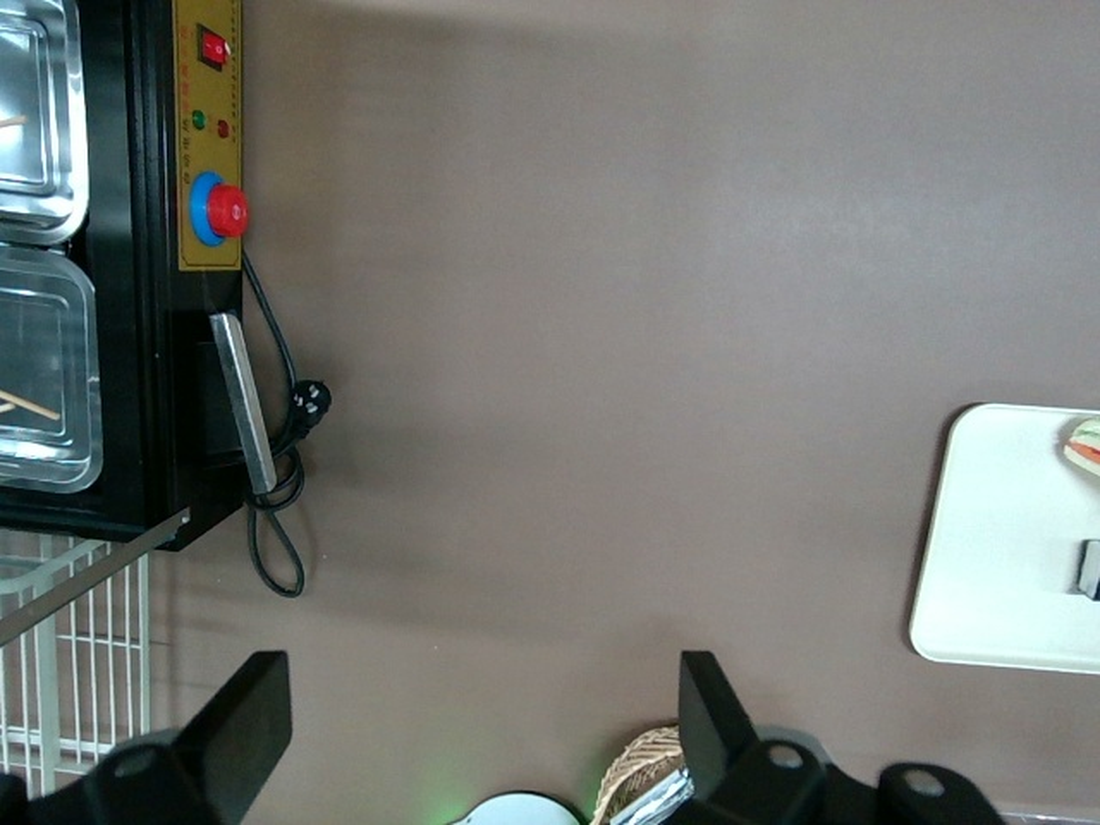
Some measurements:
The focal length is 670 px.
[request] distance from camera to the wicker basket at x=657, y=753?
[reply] 637mm
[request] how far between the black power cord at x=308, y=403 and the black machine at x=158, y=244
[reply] 169mm
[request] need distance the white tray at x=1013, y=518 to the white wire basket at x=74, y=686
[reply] 948mm
